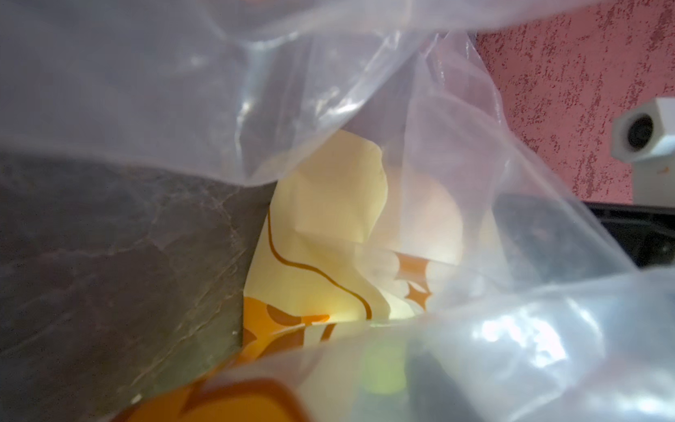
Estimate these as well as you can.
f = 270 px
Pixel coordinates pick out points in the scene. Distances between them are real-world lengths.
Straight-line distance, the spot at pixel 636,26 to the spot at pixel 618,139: 354 mm.
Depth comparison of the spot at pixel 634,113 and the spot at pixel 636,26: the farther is the spot at pixel 636,26.
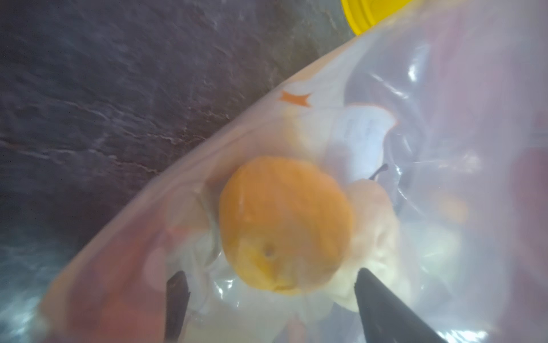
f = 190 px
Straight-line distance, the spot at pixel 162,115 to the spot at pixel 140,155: 22 mm.
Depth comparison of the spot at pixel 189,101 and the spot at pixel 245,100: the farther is the spot at pixel 245,100.
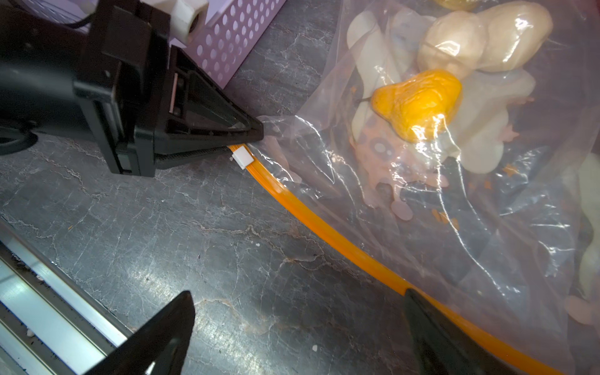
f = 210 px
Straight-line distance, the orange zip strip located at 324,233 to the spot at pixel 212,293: 121 mm.
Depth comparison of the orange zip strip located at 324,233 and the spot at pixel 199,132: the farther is the orange zip strip located at 324,233.
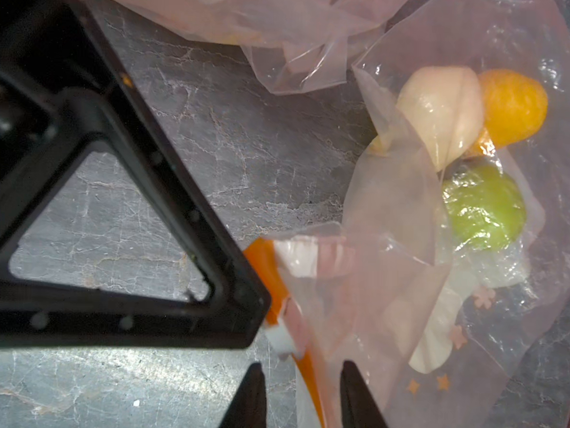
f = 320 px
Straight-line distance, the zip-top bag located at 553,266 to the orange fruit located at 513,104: 202 mm.
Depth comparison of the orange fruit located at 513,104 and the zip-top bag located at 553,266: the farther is the zip-top bag.
